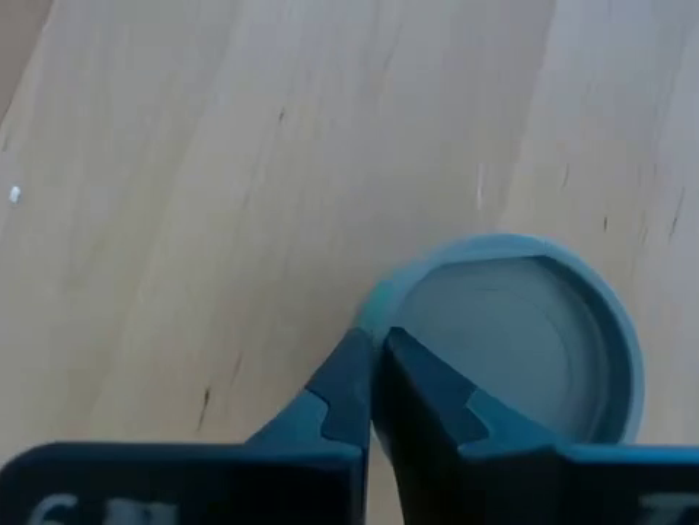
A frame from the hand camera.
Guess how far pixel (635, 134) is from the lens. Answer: ~146 mm
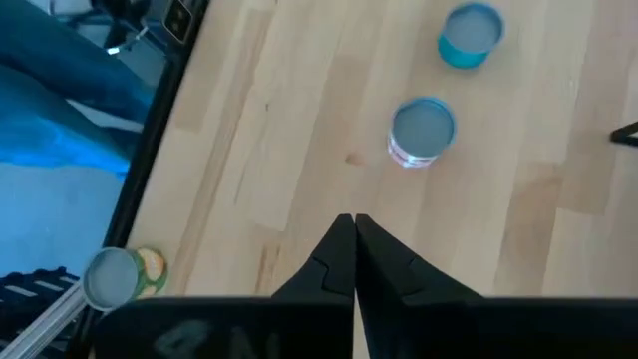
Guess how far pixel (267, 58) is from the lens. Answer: ~418 mm
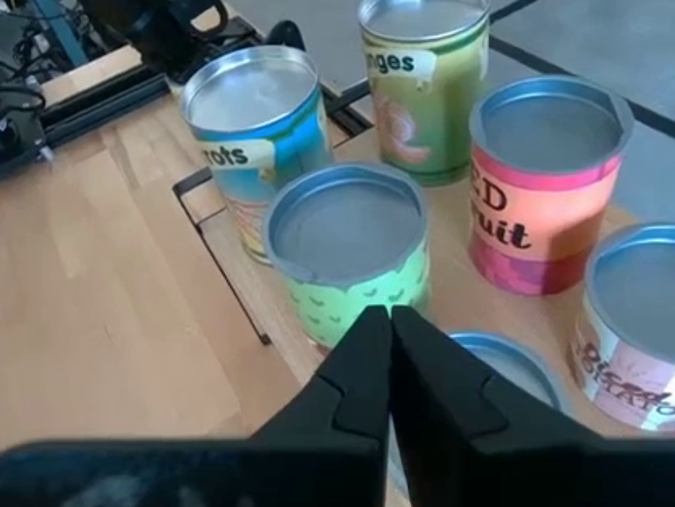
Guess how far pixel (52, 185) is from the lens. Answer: ~649 mm
